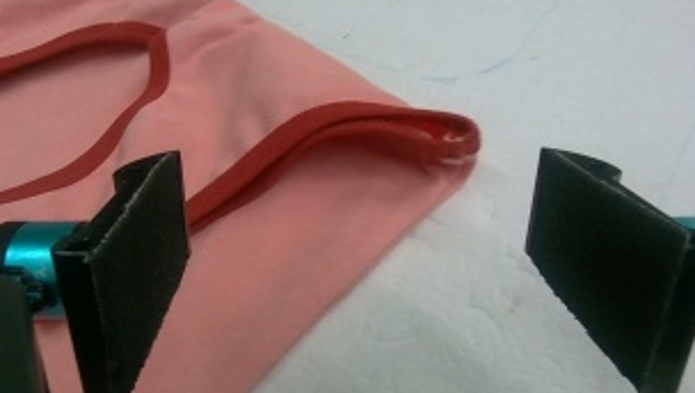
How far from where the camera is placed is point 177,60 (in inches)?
8.63

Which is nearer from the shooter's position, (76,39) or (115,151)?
(115,151)

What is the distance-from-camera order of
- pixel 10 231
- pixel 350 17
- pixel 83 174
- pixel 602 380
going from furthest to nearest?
pixel 350 17
pixel 83 174
pixel 602 380
pixel 10 231

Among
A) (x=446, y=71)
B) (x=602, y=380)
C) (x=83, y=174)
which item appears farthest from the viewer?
(x=446, y=71)

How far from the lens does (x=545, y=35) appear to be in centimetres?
23.2

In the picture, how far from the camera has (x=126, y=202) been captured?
0.079 meters

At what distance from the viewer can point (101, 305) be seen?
2.65 inches

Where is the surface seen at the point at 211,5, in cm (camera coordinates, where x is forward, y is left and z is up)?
(23.2, 6.5, 9.2)

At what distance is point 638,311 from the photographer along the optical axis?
0.078 m

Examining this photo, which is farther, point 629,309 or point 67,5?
point 67,5

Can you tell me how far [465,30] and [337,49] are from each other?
61 millimetres

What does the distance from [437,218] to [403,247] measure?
0.055 feet

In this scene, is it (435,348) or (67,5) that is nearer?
(435,348)

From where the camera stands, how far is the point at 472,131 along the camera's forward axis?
165mm

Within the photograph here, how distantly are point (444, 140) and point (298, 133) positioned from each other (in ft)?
0.158

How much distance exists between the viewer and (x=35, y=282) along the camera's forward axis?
0.232 ft

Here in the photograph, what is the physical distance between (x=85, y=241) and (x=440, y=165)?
0.131 metres

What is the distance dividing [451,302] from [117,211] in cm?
10.1

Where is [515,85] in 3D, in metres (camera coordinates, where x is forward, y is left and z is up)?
(0.210, -0.069, 0.046)

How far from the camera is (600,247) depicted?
0.086 metres

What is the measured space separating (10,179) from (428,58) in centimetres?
18.7

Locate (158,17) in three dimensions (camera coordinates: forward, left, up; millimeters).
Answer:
(239, 94, 90)

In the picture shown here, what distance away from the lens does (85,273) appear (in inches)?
2.59
